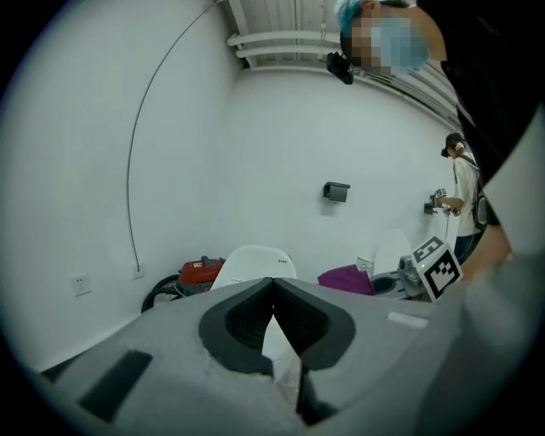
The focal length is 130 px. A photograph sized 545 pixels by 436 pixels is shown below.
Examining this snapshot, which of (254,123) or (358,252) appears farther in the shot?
(254,123)

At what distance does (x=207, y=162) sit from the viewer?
1.04 meters

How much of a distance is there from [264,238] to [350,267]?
2.817 ft

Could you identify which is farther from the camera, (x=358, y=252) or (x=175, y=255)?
(x=358, y=252)

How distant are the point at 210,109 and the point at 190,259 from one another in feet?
4.40

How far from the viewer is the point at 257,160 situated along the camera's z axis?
1043mm

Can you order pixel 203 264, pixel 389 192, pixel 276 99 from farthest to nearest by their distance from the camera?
pixel 276 99, pixel 389 192, pixel 203 264

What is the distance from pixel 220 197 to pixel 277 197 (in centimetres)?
50.7

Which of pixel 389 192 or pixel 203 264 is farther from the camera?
pixel 389 192

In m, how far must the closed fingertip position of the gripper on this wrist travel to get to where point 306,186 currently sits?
0.97

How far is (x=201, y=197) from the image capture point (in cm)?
103.8

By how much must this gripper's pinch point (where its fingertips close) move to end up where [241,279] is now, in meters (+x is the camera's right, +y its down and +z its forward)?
(-0.176, 0.284, 0.521)

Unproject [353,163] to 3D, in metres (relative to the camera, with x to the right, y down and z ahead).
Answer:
(0.686, -0.449, 0.940)

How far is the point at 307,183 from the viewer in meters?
0.99

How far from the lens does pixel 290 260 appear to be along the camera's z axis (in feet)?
2.26

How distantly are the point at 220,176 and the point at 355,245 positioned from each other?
1.31 metres

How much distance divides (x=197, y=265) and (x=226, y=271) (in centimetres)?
27.7

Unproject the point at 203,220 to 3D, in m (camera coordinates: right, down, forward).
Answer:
(-0.639, 0.041, 1.100)

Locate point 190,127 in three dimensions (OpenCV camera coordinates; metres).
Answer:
(-0.609, -0.658, 0.733)

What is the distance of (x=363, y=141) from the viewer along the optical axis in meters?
0.93

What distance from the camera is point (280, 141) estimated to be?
1020 mm

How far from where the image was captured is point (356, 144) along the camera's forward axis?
36.81 inches

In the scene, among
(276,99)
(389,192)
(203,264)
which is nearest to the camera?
(203,264)

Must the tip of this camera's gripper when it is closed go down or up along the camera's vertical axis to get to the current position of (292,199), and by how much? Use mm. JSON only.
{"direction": "up", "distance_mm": 188}

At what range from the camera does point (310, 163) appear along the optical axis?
988mm

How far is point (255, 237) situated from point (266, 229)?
0.11 meters

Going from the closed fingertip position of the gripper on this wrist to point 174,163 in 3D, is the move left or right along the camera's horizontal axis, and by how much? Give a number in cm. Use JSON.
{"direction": "left", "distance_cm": 65.6}
